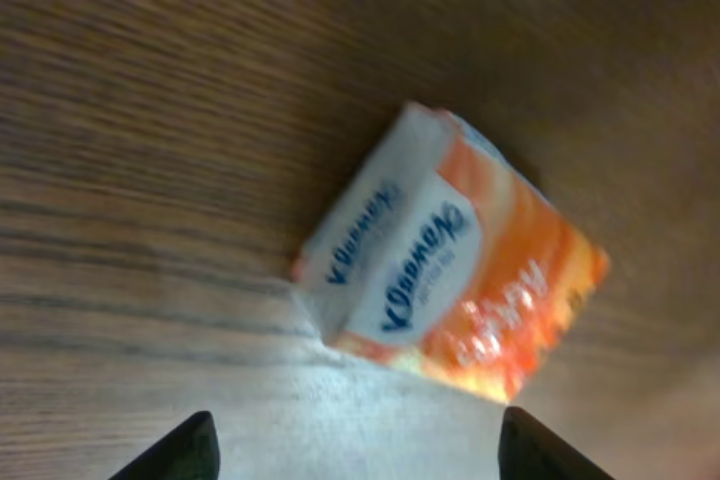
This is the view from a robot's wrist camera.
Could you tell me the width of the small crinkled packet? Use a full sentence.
To grasp the small crinkled packet, the gripper must open about 5.2 centimeters.

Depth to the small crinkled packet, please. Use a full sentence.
In this image, the depth of the small crinkled packet is roughly 10.6 centimeters.

